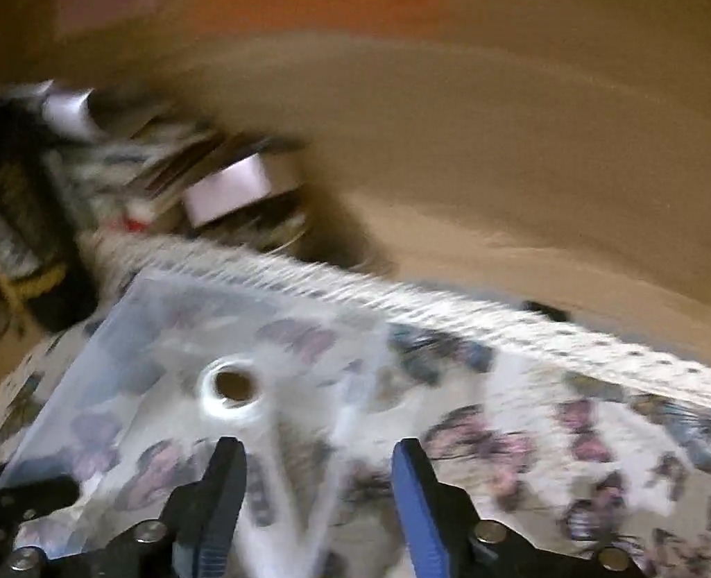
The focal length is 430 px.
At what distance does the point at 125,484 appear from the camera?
213mm

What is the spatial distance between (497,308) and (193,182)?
255 mm

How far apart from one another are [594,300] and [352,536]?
29.8cm

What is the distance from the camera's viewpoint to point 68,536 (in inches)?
7.10

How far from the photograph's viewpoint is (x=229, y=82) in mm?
334

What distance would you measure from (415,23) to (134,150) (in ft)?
0.753

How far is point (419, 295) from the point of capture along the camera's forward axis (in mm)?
319

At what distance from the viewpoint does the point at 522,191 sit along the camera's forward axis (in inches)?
12.78

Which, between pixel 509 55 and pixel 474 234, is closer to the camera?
pixel 509 55

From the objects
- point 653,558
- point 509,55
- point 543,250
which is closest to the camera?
point 653,558

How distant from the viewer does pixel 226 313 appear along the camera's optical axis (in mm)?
318

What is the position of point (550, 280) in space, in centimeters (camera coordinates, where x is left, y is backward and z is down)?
(-17.7, -36.2, -1.2)

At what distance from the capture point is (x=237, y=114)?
1.156 feet

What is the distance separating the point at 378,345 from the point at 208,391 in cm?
12.6

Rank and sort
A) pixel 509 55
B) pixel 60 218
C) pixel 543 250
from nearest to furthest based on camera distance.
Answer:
1. pixel 509 55
2. pixel 60 218
3. pixel 543 250

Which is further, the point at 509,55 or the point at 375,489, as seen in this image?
the point at 509,55

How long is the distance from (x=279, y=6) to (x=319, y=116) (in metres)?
0.101

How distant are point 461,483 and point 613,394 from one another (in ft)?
0.481

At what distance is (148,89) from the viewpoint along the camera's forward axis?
35.1 centimetres

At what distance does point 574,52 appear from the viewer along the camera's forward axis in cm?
24.2

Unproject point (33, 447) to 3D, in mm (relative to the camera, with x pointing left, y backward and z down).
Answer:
(163, -161, 76)

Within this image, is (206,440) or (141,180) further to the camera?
(141,180)

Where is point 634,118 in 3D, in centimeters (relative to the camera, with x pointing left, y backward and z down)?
(-20.9, -25.3, -13.4)
